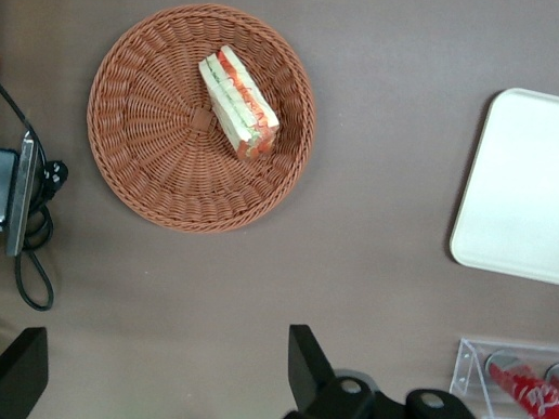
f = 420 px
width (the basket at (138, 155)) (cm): 29.3
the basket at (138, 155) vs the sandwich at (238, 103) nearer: sandwich
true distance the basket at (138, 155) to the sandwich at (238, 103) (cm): 17.5
